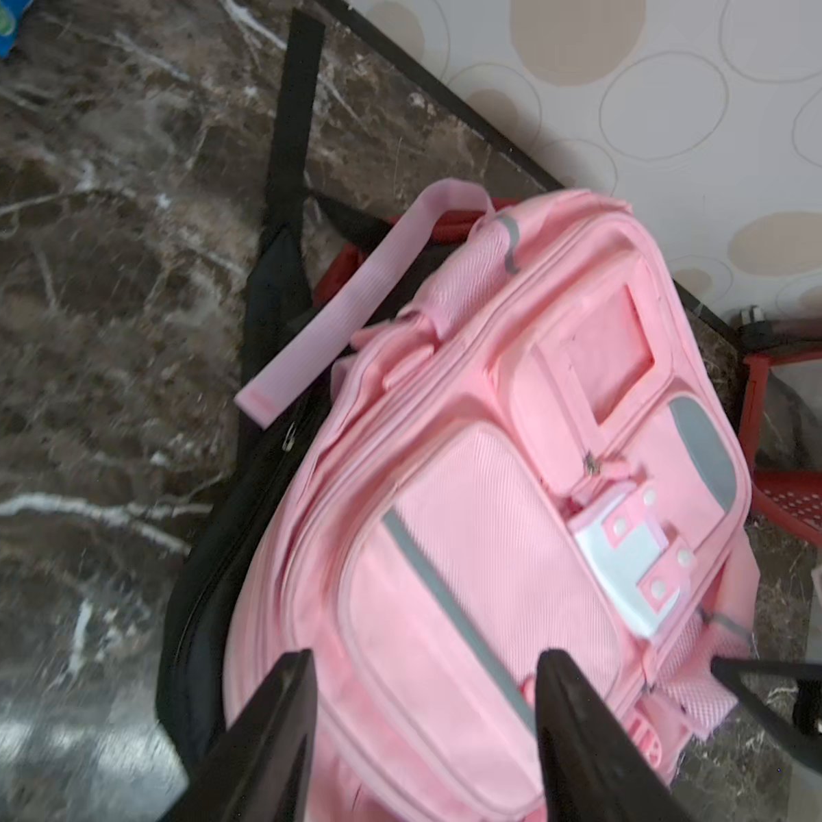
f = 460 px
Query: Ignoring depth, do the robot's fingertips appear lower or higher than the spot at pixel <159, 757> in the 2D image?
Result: The robot's fingertips are higher in the 2D image.
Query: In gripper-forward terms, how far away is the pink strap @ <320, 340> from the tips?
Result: I'd say 21.3cm.
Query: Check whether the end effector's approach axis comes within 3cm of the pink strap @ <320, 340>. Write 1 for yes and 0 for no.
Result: 0
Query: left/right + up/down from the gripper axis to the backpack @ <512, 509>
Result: Move the gripper 5.5cm to the right and 9.2cm down.
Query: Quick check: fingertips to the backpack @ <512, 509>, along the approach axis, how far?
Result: The backpack @ <512, 509> is 16.5cm ahead.
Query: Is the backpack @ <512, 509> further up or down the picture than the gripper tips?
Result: The backpack @ <512, 509> is further up in the picture.
